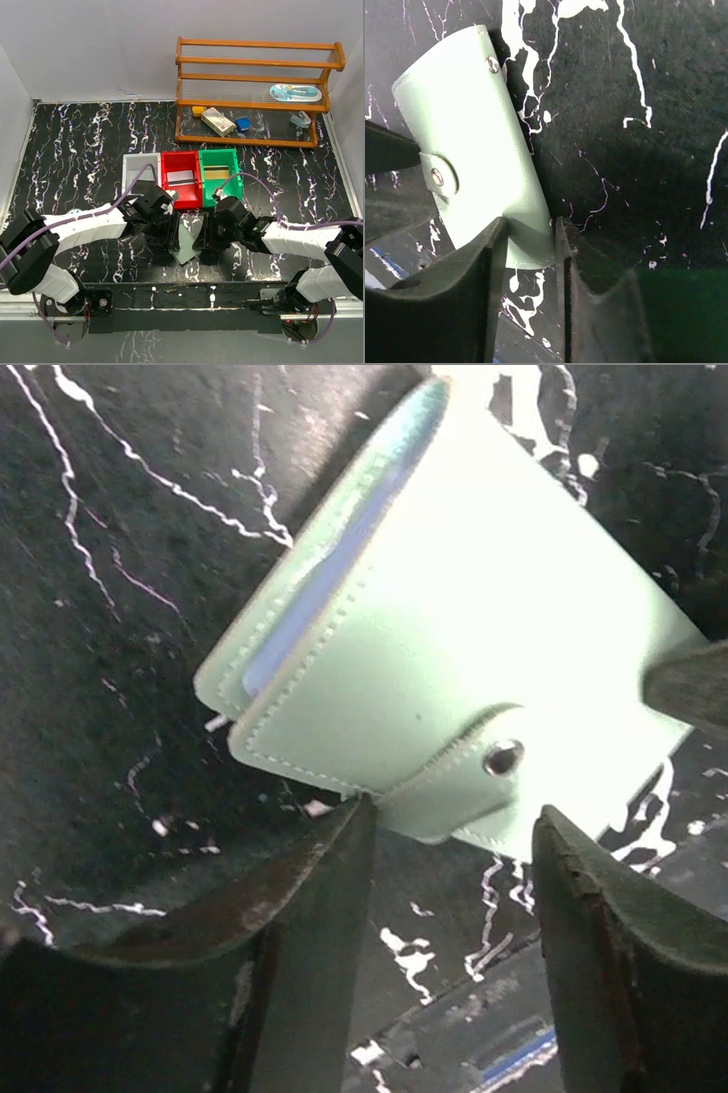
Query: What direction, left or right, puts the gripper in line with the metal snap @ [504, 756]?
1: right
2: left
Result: 1
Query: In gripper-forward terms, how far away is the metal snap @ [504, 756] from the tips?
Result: 9 millimetres
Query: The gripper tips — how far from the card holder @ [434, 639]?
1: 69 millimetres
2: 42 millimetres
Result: 2
